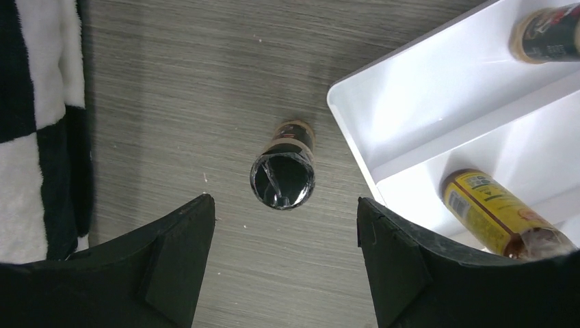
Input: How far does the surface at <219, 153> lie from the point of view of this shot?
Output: 29.6 cm
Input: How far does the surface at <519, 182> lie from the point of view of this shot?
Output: 26.6 cm
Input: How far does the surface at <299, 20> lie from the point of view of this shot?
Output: 24.9 cm
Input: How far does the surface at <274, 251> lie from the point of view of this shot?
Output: 32.5 cm
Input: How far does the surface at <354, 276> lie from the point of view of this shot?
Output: 32.3 cm
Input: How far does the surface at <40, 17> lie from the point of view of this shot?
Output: 21.2 cm
